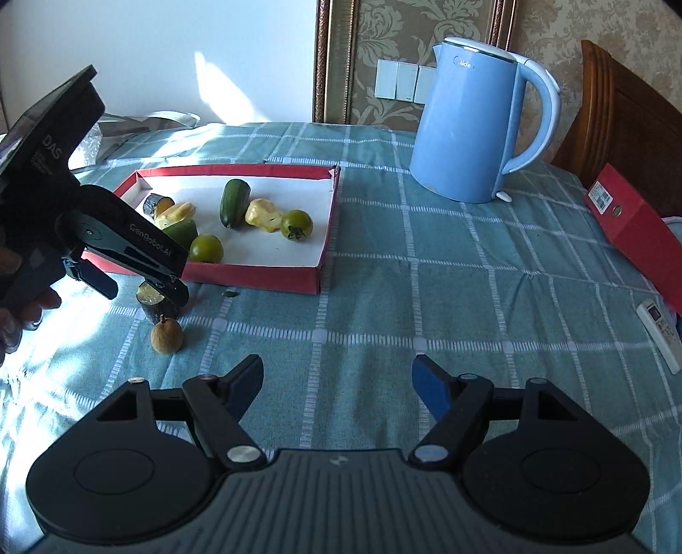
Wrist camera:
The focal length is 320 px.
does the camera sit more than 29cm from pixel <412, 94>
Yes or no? Yes.
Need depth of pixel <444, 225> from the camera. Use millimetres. ~391mm.
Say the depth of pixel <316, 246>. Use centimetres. ~33.8cm.
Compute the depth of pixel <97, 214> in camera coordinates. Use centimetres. ~12.9cm.
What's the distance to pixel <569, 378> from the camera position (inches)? ~9.6in.
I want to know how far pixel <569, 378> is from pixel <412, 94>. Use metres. ~0.614m.
